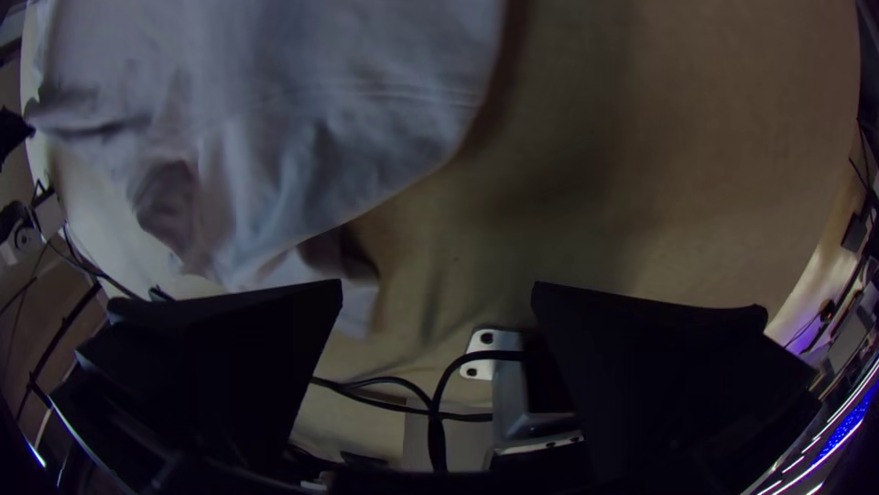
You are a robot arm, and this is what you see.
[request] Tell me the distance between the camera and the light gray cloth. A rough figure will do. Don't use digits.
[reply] five inches
